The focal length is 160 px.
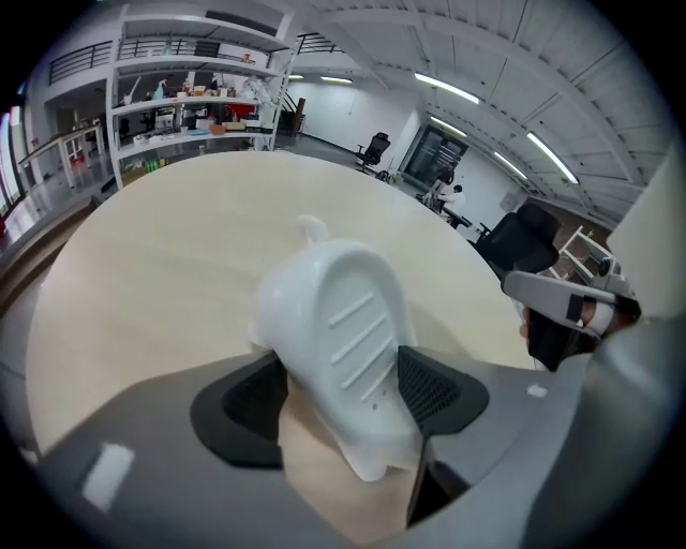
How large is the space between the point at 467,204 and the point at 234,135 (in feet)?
22.614

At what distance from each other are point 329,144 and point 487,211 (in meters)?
6.144

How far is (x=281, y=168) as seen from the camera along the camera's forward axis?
1.266ft

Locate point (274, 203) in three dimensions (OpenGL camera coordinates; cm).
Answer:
(-12.0, 12.4, -27.0)

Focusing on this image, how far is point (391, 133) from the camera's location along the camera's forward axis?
3708mm

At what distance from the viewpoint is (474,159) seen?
3980 millimetres

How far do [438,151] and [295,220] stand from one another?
6886 millimetres

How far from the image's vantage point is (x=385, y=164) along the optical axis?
13.966ft

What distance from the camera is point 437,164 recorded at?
4687 mm

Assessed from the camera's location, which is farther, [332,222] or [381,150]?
[381,150]

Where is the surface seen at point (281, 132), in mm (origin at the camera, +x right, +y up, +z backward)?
(-1846, 4306, -3928)

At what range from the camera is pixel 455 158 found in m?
4.310

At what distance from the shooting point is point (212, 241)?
0.169m

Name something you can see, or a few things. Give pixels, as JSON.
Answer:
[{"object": "dish", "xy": [338, 343]}]

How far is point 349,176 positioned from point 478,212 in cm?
682.5

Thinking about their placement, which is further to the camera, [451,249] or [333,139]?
[333,139]

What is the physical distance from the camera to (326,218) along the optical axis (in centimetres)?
29.4

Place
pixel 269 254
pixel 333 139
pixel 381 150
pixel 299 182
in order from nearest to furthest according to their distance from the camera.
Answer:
pixel 269 254, pixel 299 182, pixel 381 150, pixel 333 139
